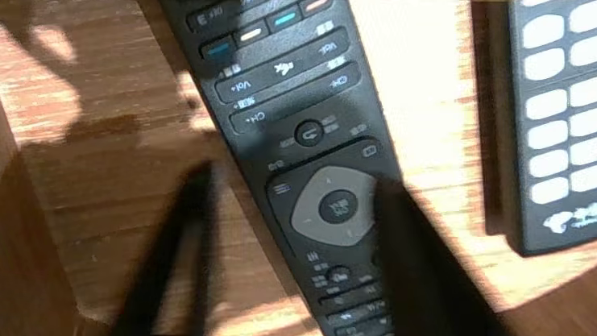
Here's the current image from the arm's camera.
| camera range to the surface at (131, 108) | 170 mm |
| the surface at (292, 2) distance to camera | 150 mm |
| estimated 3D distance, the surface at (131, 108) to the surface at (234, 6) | 50 mm |
